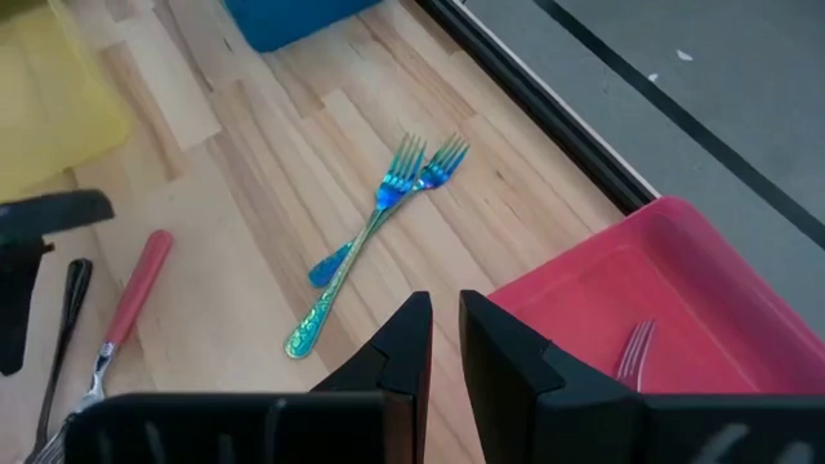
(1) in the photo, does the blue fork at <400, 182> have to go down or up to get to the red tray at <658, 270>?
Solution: down
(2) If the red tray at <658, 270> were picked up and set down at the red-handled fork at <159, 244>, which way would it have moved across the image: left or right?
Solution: left
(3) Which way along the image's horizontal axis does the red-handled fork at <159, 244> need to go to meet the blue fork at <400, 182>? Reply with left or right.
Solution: right
